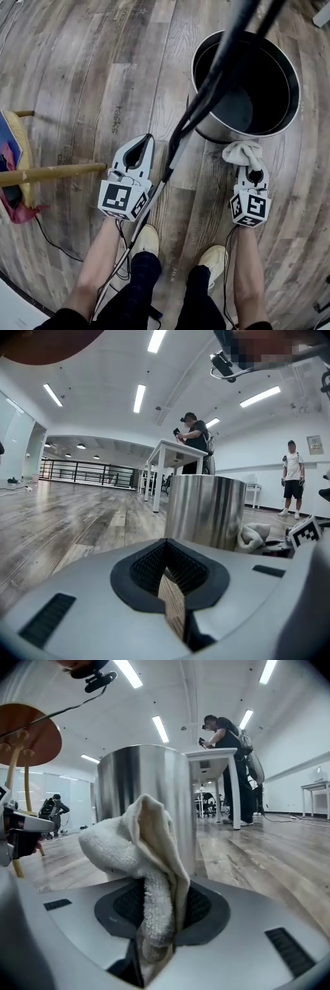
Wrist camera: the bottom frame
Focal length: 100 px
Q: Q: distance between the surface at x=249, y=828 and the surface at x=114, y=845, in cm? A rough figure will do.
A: 111 centimetres
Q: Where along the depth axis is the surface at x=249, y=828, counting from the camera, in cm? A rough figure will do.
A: 77 centimetres
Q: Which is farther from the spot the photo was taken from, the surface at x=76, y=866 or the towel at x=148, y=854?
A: The surface at x=76, y=866
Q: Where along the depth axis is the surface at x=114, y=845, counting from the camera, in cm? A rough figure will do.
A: 8 centimetres
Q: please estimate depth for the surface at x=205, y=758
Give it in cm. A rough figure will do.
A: 76 centimetres
